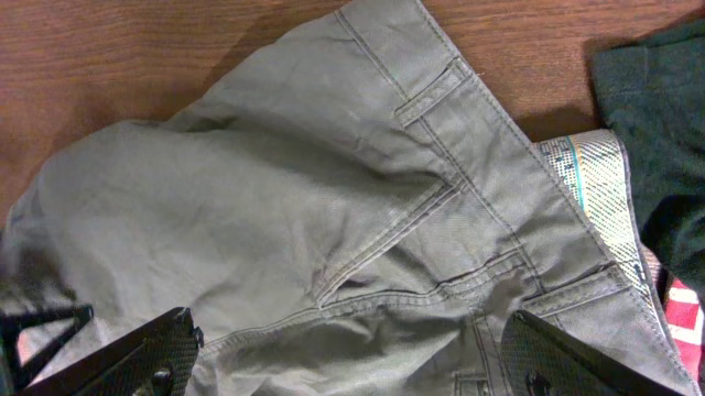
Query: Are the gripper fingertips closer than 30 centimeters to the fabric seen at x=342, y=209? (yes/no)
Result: yes
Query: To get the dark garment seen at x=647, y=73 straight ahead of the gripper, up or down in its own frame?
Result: up
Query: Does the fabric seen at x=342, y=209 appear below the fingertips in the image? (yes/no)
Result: no
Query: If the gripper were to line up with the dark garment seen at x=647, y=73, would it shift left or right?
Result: right
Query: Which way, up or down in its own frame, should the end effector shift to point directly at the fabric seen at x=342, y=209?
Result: down
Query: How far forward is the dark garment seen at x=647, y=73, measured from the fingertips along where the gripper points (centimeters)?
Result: 12.2 centimeters
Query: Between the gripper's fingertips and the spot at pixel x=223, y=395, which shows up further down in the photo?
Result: the spot at pixel x=223, y=395
